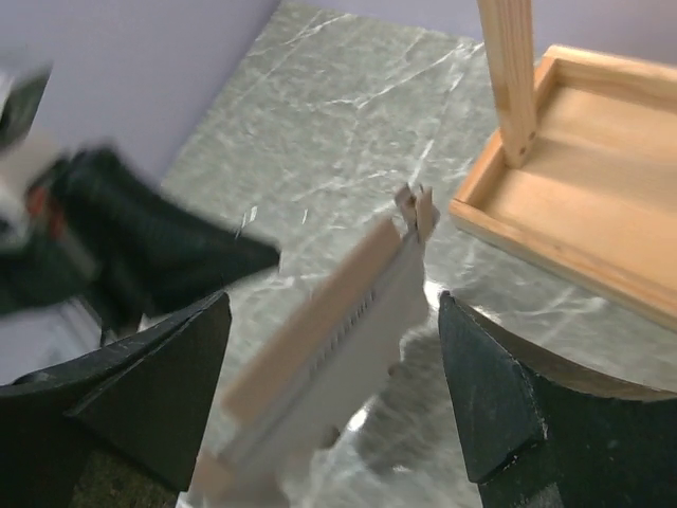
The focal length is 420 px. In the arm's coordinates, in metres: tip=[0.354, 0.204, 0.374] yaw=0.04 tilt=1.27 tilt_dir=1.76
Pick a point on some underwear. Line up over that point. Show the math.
Underwear: pixel (365, 355)
Where the gripper would land: (483, 376)
Error right in the image ≈ -0.074 m
Error up in the image ≈ 0.009 m
Image right, in the arm's axes = (cos(yaw), sin(yaw)) = (cos(0.04), sin(0.04)) = (0.999, 0.040)
Image up, in the arm's axes = (-sin(yaw), cos(yaw)) = (-0.040, 0.999)
Move = error right × image right + error up × image up = -0.074 × (0.999, 0.040) + 0.009 × (-0.040, 0.999) = (-0.074, 0.006) m
New position = tip + move = (0.354, 0.204) + (-0.074, 0.006) = (0.280, 0.210) m
Distance to move = √((-0.074)² + 0.006²) = 0.074 m
Lined up to begin with (within 0.02 m)? 0.074 ≥ 0.02, so no
